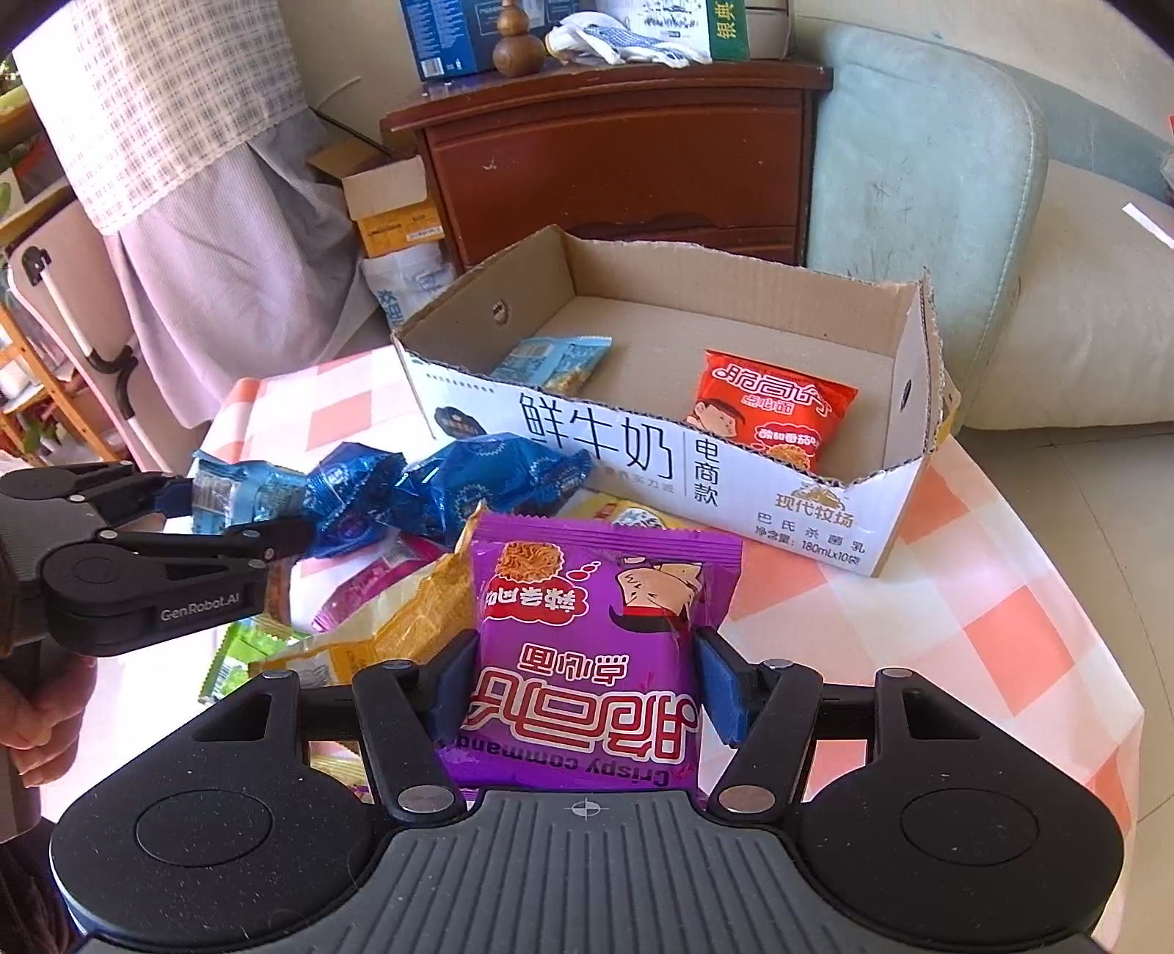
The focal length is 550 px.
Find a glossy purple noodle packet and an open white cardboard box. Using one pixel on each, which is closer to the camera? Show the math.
Glossy purple noodle packet: at (595, 646), depth ≈ 12.1 cm
Open white cardboard box: at (844, 507), depth ≈ 22.0 cm
Comparison: 12.1 < 22.0
Closer to the camera: glossy purple noodle packet
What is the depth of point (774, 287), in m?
0.352
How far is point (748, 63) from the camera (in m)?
0.411
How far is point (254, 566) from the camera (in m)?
0.165
